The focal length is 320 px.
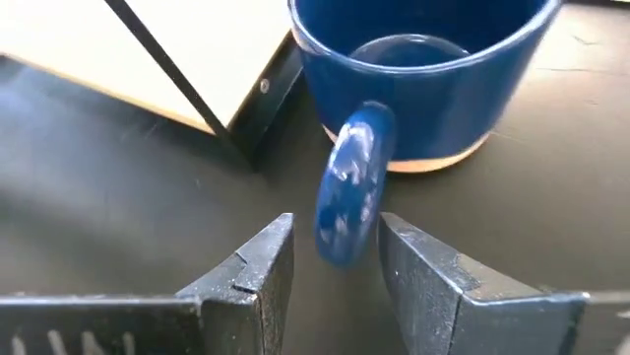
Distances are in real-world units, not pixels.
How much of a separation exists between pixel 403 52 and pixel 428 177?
0.080 meters

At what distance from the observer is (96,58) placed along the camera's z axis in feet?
0.704

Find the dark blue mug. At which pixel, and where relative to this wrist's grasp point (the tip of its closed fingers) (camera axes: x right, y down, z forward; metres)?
[423,69], offset (0.027, -0.056, -0.001)

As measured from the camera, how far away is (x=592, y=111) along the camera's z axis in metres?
0.174

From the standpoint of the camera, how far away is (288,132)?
20.8 cm

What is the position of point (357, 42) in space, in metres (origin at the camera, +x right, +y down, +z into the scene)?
(0.027, -0.083, 0.195)

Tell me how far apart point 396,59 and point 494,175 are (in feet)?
0.291

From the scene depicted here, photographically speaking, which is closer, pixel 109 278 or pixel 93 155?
pixel 109 278

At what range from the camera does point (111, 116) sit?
0.821ft

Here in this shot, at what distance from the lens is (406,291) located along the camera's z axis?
0.279ft

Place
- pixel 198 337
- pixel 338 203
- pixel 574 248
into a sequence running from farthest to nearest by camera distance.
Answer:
pixel 574 248 > pixel 338 203 > pixel 198 337

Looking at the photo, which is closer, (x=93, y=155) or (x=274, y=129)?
(x=274, y=129)

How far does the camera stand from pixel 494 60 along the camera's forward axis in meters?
0.110

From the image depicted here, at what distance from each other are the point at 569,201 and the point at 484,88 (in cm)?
8.5

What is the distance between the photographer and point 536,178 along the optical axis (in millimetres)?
165

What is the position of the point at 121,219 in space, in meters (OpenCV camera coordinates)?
(-0.126, 0.027, 0.207)

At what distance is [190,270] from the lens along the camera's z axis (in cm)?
18.2

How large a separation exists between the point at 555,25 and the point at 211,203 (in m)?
0.248
